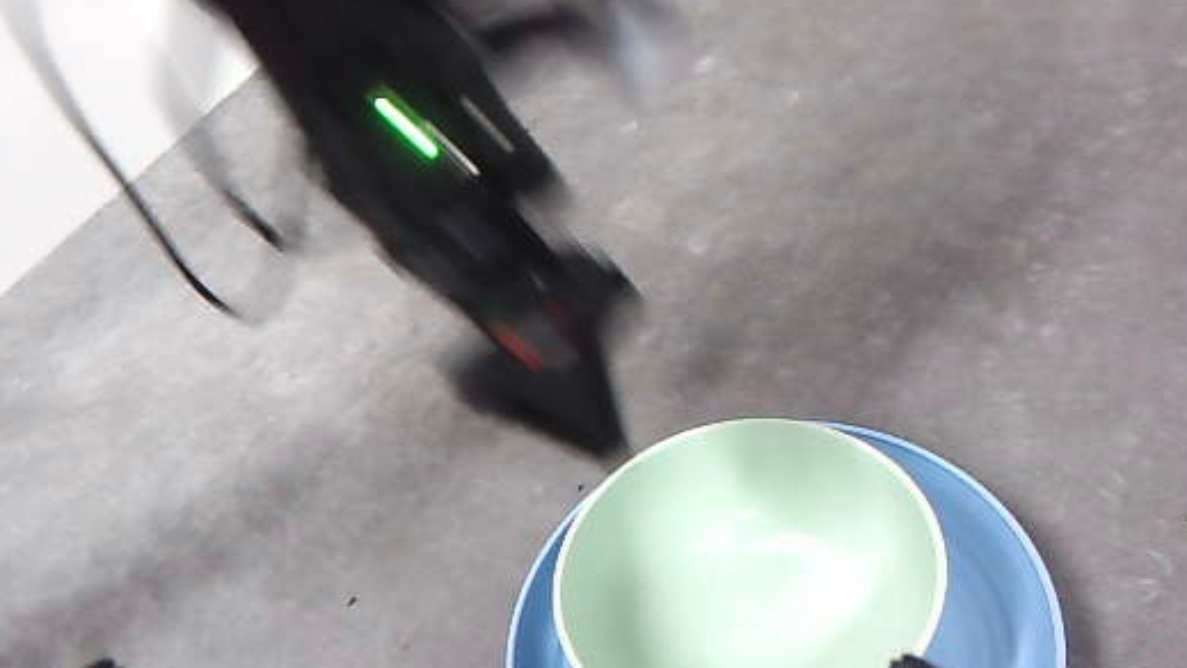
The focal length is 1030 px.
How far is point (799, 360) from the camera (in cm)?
49.3
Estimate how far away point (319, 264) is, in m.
0.686
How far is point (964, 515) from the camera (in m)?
0.393
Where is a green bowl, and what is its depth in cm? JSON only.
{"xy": [744, 577], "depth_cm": 42.4}
